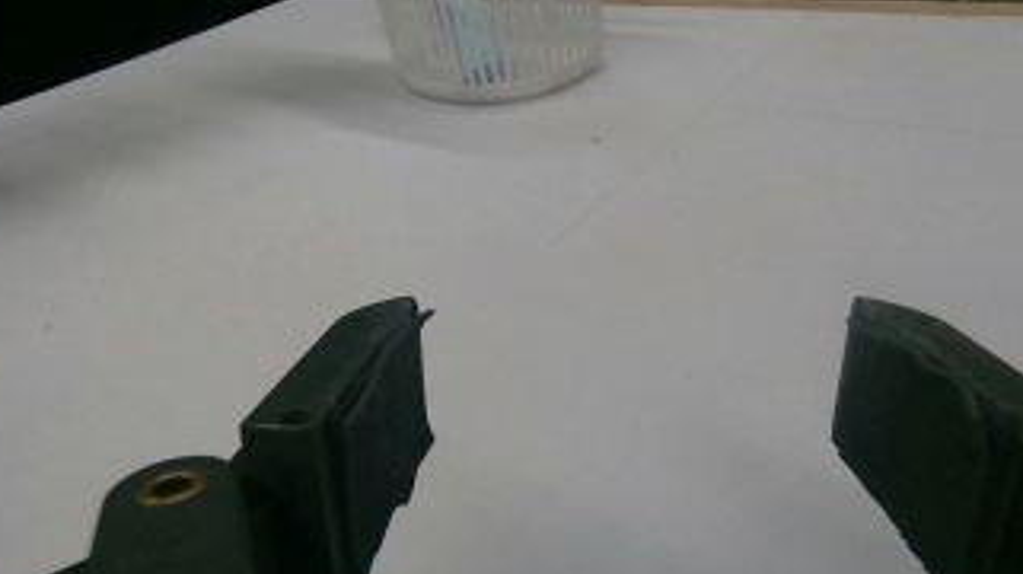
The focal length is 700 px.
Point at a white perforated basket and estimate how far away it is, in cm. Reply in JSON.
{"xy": [489, 7], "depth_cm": 33.2}
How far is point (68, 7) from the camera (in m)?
0.696
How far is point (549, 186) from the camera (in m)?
0.290
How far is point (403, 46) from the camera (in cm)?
38.2
